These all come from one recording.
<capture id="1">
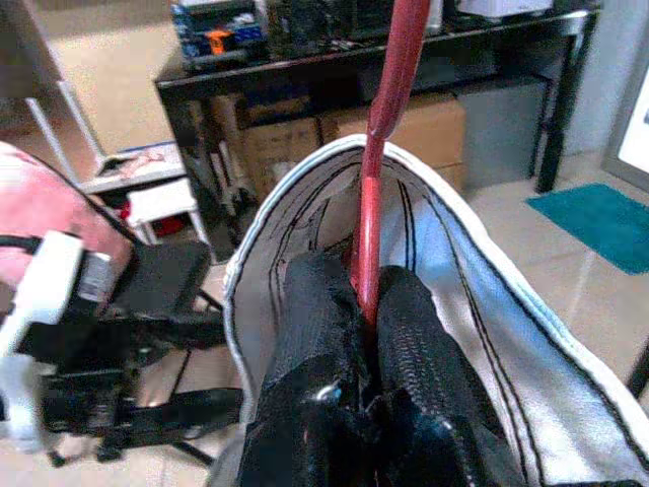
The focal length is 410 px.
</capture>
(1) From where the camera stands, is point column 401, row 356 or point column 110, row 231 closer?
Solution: point column 401, row 356
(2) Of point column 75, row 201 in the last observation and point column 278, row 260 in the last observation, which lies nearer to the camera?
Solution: point column 278, row 260 in the last observation
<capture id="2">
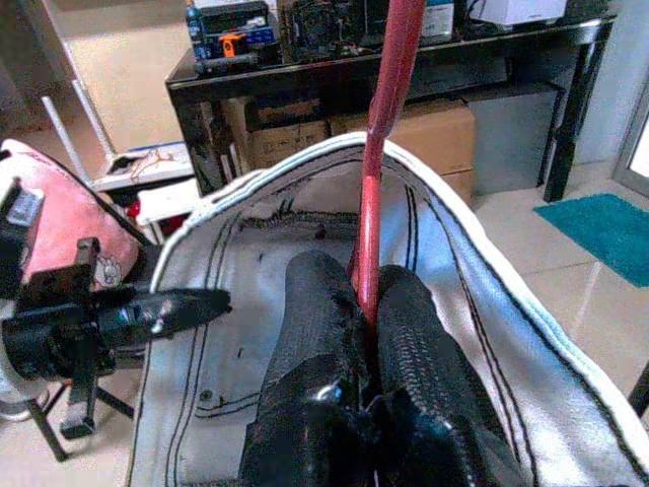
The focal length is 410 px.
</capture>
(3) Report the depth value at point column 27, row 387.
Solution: 23.9 centimeters
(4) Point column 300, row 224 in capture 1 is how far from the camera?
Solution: 13.3 centimeters
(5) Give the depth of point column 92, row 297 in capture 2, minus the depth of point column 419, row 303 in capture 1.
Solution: 17.1 centimeters
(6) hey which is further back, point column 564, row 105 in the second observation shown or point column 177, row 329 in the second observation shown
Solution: point column 564, row 105 in the second observation shown
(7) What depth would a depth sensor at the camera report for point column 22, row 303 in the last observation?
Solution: 24.4 centimeters
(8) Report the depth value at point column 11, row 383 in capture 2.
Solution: 22.9 centimeters
